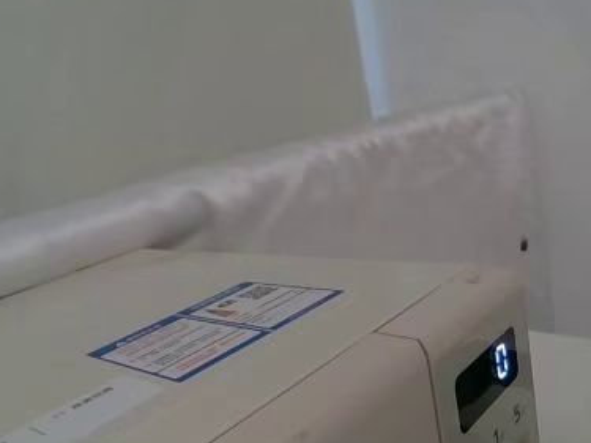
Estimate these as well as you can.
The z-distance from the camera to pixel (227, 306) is 28 cm.
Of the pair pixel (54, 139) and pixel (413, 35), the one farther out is pixel (413, 35).
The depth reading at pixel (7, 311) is 35 cm.
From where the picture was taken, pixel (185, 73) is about 65 cm away.
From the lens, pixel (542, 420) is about 58 cm away.
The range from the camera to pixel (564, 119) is 83 cm.
